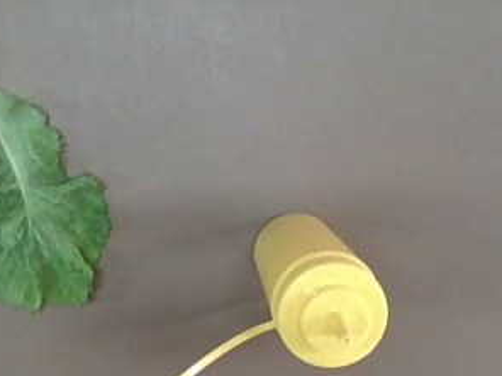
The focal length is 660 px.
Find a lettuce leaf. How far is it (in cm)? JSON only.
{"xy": [27, 212], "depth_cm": 48.7}
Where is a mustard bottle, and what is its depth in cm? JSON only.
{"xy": [323, 292], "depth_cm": 35.2}
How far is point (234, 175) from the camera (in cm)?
50.7
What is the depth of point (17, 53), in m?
0.482
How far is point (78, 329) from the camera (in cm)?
53.4
